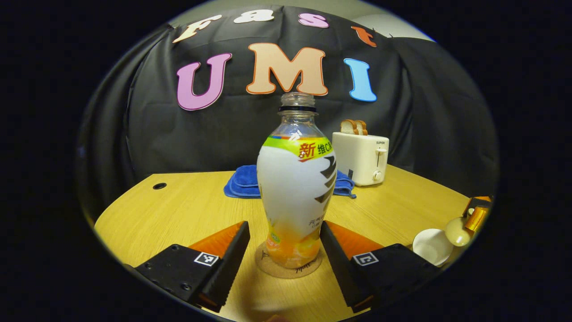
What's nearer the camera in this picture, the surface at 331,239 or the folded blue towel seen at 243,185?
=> The closer one is the surface at 331,239.
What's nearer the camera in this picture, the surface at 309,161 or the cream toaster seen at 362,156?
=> The closer one is the surface at 309,161.
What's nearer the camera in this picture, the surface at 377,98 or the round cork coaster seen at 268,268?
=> The closer one is the round cork coaster seen at 268,268.
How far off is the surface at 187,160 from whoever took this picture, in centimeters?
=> Around 51.3 cm.
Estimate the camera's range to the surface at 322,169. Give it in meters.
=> Depth: 0.089 m.
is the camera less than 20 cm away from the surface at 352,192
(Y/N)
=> N
